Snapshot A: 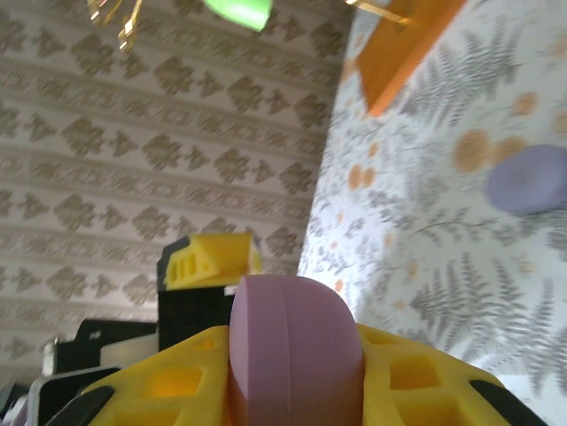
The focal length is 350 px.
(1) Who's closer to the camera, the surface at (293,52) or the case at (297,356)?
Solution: case at (297,356)
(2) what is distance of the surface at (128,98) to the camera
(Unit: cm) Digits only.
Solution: 62.4
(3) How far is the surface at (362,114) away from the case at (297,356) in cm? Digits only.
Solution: 50.6
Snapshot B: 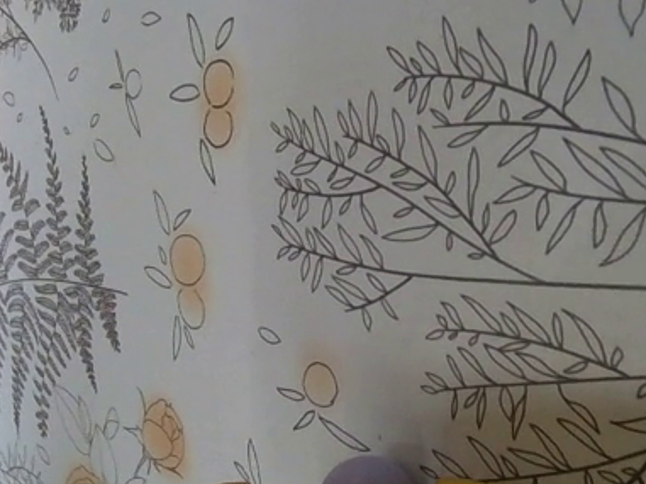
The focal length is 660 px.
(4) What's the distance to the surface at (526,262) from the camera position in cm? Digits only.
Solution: 8.4
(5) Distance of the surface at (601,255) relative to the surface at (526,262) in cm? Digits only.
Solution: 1.0
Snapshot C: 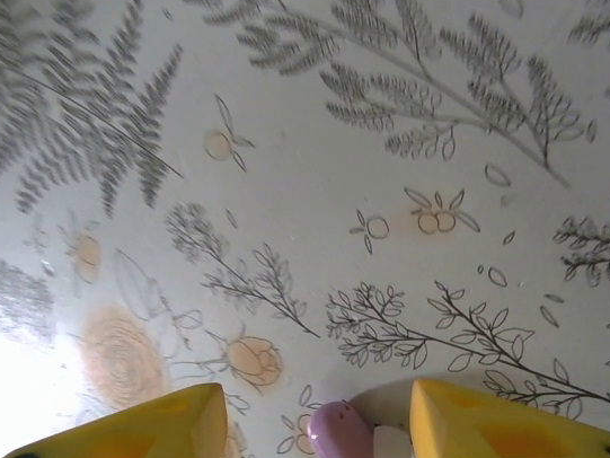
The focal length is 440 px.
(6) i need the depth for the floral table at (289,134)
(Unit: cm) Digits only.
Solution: 11.9
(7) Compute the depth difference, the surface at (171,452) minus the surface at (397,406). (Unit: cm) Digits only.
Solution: -5.4
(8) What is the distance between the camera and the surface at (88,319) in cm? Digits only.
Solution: 16.3
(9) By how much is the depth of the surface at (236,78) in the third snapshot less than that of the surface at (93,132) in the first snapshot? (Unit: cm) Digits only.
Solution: 49.8
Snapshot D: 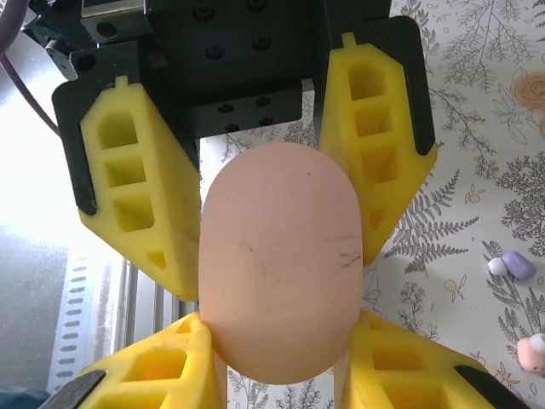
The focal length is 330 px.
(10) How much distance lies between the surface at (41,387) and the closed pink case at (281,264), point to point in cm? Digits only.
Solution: 34.7
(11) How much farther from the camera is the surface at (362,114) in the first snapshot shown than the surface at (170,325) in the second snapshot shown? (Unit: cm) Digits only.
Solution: 38.0
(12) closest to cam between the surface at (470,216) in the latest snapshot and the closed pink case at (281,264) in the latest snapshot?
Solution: closed pink case at (281,264) in the latest snapshot
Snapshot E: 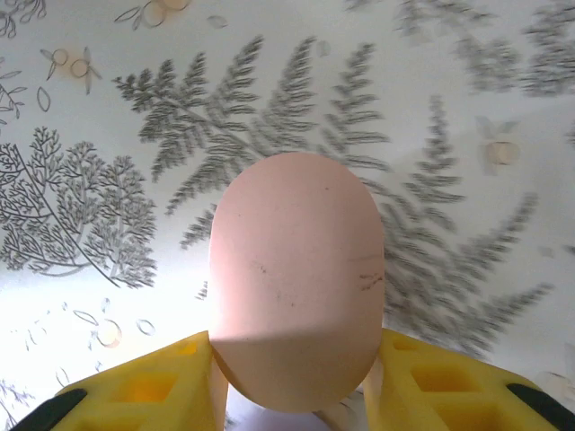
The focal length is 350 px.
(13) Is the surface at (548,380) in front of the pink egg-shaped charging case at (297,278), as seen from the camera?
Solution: no
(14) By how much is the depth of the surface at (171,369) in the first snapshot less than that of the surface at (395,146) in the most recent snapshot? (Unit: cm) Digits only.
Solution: 4.4
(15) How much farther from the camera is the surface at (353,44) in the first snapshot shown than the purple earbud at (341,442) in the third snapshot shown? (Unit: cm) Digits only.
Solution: 48.3
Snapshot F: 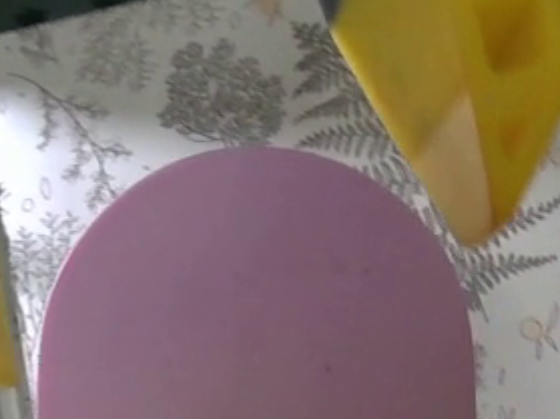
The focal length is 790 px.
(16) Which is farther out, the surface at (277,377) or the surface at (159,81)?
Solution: surface at (159,81)
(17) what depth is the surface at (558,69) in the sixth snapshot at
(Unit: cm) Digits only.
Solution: 11.8
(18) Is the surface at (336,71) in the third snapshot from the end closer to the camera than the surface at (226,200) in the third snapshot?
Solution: yes
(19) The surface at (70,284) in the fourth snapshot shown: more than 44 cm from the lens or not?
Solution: no
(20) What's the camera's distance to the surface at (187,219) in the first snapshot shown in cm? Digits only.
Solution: 69.7
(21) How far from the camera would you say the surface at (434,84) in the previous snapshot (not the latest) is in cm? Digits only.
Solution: 11.5
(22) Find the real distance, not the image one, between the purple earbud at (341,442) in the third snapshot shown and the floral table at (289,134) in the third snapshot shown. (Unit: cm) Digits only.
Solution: 8.2
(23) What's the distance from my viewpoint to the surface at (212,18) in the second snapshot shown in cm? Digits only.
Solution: 12.6
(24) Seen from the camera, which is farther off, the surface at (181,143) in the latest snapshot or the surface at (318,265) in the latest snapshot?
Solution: surface at (181,143) in the latest snapshot
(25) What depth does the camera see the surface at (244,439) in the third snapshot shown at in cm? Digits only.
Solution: 14.1
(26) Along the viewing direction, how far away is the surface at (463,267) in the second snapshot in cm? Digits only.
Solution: 9.1
